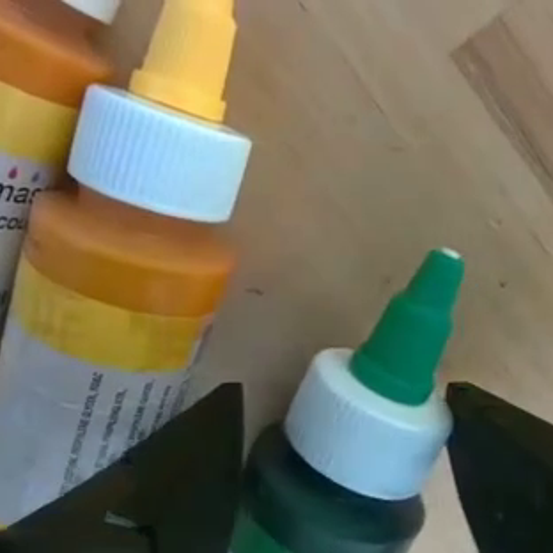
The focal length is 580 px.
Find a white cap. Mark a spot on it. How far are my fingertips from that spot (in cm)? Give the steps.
Where the fingertips would meet: pixel (357, 412), depth ~ 10.9 cm
White cap: pixel (160, 160), depth ~ 8.5 cm
Forward = object depth - fingertip depth = 8.5 - 10.9 = -2.4 cm
Right of the fingertips ~ -3.1 cm
Down from the fingertips ~ -4.1 cm
Distance = sqrt(forward**2 + right**2 + down**2) = sqrt((-2.4)**2 + (-3.1)**2 + (-4.1)**2) = 5.7 cm
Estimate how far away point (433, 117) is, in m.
0.10
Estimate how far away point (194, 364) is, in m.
0.10
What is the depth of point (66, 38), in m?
0.09
